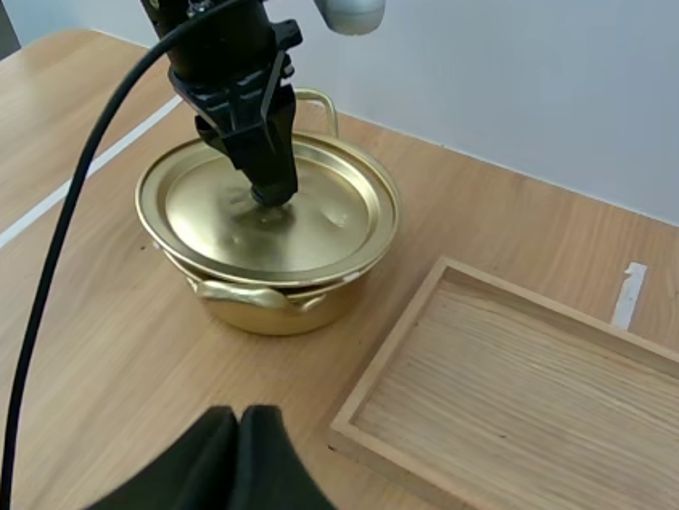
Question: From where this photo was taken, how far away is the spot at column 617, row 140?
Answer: 496 millimeters.

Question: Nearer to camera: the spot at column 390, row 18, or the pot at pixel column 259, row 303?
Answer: The pot at pixel column 259, row 303.

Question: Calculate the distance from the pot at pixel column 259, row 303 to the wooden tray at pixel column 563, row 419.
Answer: 199 millimeters.

